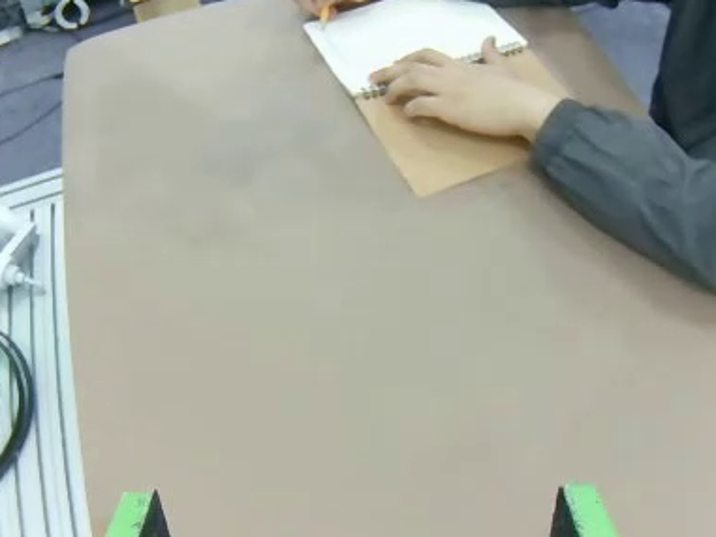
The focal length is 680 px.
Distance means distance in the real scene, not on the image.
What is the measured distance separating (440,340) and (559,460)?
13.2 cm

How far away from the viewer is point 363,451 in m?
0.486

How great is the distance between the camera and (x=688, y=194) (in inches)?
19.88

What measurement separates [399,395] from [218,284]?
0.592 ft

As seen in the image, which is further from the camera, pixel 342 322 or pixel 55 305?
pixel 55 305

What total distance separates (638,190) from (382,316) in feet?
0.767

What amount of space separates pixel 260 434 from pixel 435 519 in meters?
0.144

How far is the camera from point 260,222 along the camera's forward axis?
60.1 centimetres

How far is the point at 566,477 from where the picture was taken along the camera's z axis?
0.467 meters

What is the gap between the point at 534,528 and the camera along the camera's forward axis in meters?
0.448

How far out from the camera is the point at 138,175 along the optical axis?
640 millimetres

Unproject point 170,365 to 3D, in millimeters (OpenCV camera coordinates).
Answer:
(-151, 76, 530)

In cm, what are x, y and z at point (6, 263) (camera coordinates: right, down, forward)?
(-41.1, -1.1, 72.6)

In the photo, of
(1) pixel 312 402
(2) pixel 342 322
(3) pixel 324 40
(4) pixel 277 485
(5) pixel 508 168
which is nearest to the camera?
(4) pixel 277 485

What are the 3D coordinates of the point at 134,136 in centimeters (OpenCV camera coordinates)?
(-23.0, -13.8, 67.0)

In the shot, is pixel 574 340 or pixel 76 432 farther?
pixel 76 432

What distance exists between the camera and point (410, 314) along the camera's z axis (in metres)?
0.546

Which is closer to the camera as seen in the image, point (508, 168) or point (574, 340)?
point (574, 340)

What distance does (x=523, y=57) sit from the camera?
711 millimetres

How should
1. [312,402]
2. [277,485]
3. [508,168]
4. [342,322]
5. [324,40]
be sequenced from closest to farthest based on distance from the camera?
1. [277,485]
2. [312,402]
3. [342,322]
4. [508,168]
5. [324,40]

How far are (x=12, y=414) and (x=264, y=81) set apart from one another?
0.446 metres

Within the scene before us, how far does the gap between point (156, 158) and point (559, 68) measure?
1.422 ft

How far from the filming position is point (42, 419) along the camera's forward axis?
0.658 m
